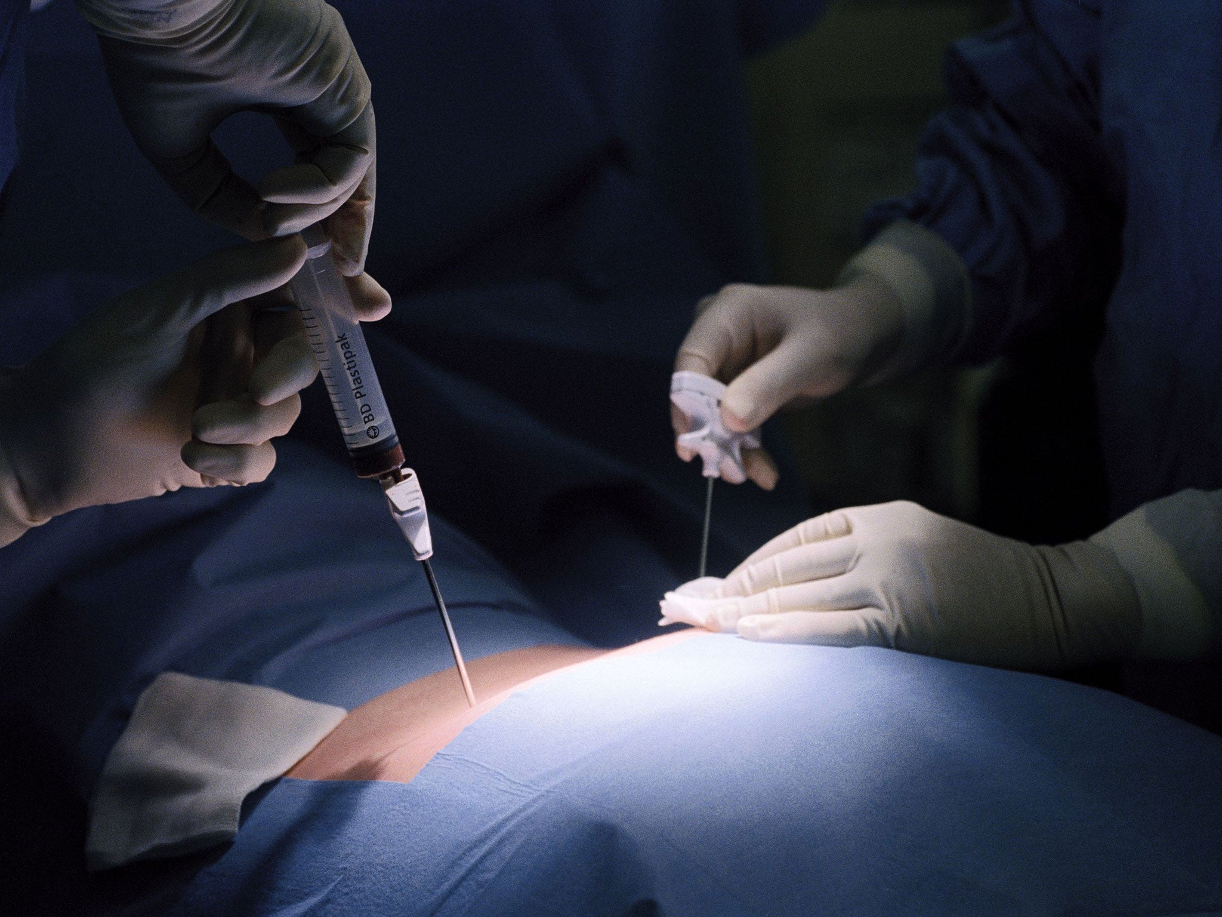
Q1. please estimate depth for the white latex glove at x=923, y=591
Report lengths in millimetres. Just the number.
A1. 481

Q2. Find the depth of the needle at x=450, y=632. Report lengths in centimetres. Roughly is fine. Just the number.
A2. 48

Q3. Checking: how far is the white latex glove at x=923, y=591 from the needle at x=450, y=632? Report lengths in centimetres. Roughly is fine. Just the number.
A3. 17

